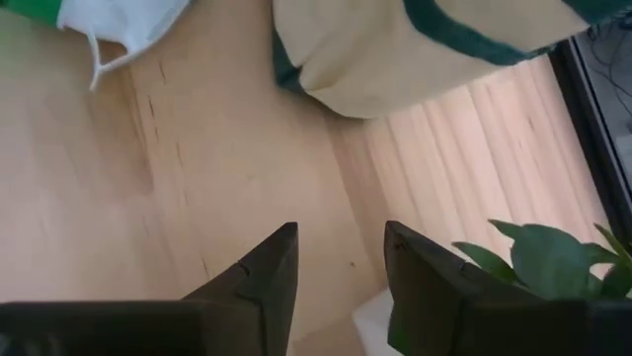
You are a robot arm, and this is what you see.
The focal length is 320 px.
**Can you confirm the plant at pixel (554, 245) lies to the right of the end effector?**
yes

